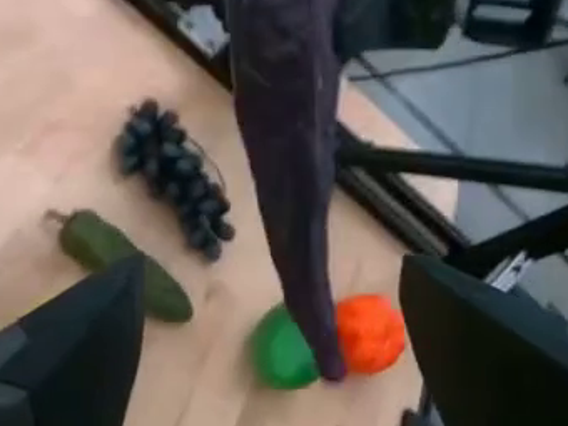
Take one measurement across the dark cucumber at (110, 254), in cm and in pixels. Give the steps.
Actual span ~ 14.2 cm
Opposite edges: (53, 212), (193, 315)
Span in the image = sqrt((193 - 53)**2 + (315 - 212)**2) = 174 px
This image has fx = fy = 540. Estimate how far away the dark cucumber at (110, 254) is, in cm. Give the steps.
Distance from the camera = focal length * actual span / span in the image = 540 * 14.2 / 174 = 44.1 cm
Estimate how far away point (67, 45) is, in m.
0.521
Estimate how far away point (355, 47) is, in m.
0.180
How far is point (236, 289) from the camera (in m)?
0.501
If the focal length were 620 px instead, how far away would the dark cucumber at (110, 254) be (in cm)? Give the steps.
Distance from the camera = focal length * actual span / span in the image = 620 * 14.2 / 174 = 50.6 cm
